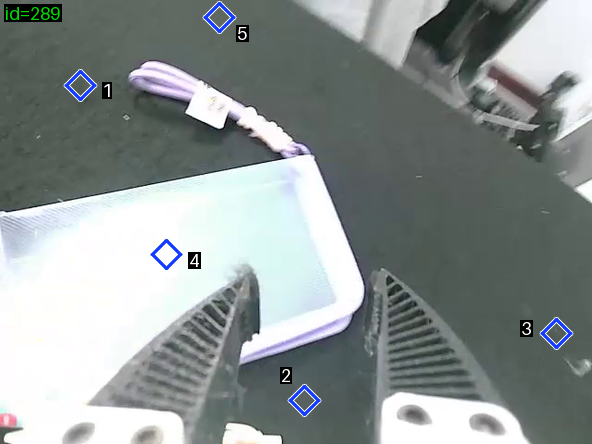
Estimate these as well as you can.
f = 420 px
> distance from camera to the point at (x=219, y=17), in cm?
37.1 centimetres from the camera.
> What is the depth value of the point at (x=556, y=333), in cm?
The depth is 34.1 centimetres.
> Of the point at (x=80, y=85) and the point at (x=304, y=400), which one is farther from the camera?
The point at (x=80, y=85) is the more distant one.
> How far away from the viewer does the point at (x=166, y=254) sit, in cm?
27.7 centimetres or so.
